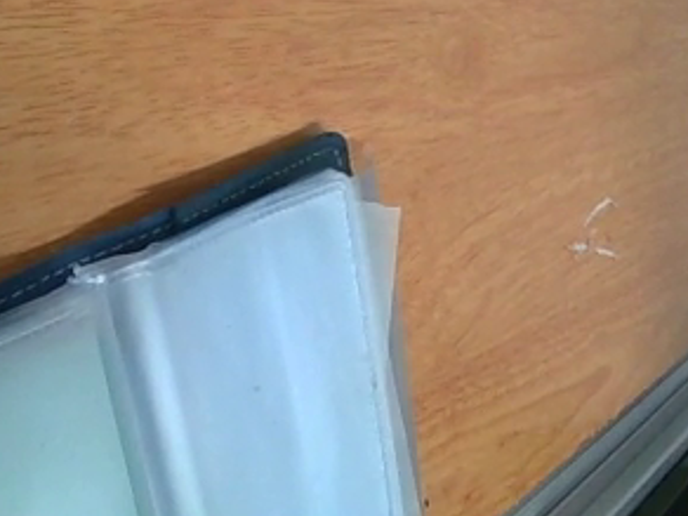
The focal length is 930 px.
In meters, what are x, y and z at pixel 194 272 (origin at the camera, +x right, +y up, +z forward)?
(-0.026, -0.003, 0.161)

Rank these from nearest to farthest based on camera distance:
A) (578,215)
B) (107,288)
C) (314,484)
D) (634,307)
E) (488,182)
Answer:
(107,288), (314,484), (488,182), (578,215), (634,307)

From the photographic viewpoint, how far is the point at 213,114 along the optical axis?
17.9cm

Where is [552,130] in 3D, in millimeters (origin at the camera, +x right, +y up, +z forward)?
(66, 41, 314)

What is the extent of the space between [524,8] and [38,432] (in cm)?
21.4

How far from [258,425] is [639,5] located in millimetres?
268

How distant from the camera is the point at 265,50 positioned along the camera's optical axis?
191mm

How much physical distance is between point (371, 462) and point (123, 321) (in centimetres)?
7.6

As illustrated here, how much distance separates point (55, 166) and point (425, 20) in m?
0.13

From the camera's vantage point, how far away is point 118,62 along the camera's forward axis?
0.518 ft

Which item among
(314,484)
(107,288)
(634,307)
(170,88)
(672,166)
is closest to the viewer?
(107,288)

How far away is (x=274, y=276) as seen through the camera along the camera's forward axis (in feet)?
0.58

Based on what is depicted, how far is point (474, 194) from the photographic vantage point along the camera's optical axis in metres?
0.27

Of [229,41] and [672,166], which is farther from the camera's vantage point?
[672,166]

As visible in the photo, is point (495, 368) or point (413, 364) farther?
point (495, 368)

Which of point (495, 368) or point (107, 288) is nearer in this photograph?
point (107, 288)

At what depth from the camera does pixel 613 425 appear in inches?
16.24

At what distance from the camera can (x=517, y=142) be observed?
0.959ft

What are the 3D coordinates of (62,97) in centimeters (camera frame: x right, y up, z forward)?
(-4.6, 2.6, 14.8)

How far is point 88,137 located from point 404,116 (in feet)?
0.34

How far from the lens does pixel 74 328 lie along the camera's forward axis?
137 millimetres

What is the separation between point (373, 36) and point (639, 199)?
20.0cm

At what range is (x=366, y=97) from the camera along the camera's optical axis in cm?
22.2
